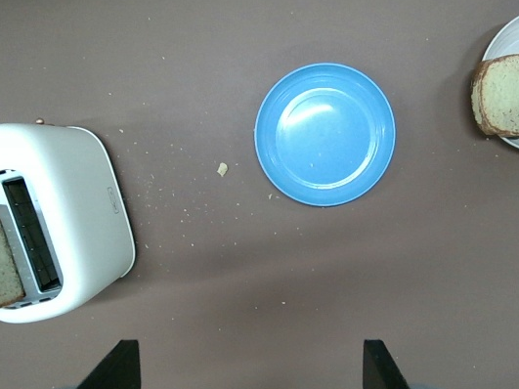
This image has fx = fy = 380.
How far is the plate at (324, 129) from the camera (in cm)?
53.5
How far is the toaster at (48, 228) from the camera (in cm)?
41.5
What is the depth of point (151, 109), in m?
0.548
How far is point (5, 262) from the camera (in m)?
0.406
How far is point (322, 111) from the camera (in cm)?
54.0
